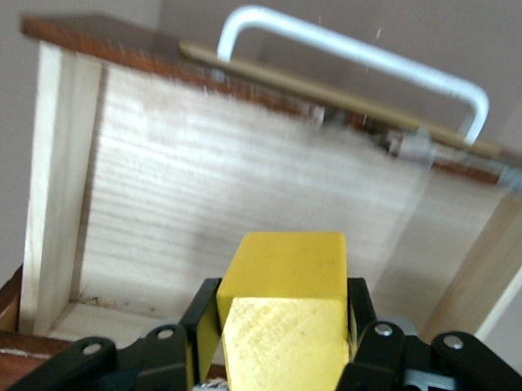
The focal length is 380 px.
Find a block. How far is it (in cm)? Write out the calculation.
Location: (282, 297)
Edge pixels: (219, 313), (346, 310)
Apparent span = sqrt((346 - 219)^2 + (313 - 310)^2) = 127 px
True span ≈ 4.6 cm
Depth = focal length * true span / apparent span = 380 * 4.6 / 127 = 13.8 cm
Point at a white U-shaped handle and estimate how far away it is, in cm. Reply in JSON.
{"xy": [246, 17], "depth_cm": 20.0}
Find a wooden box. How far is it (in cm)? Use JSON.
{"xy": [164, 160], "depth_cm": 26.0}
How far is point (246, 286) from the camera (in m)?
0.14
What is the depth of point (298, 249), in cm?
16.5
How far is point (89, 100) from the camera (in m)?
0.23
